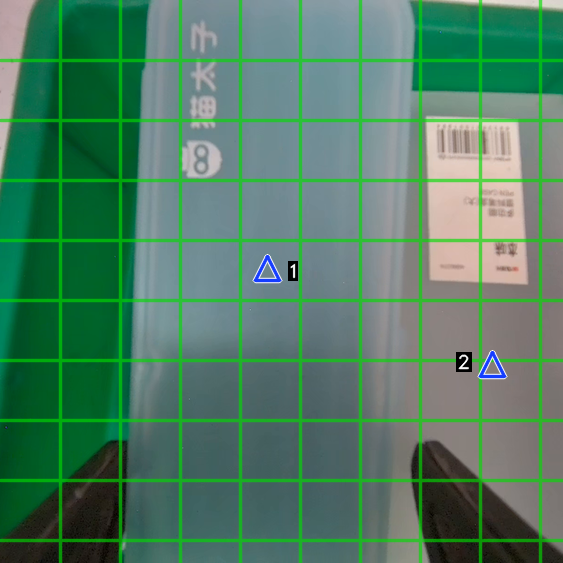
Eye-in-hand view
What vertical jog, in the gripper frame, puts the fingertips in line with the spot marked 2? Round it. Up 0.01 m.
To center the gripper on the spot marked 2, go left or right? Right.
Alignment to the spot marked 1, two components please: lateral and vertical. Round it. Left 0.01 m, up 0.05 m.
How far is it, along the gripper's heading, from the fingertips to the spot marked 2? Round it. 0.03 m.
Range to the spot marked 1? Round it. 0.09 m.
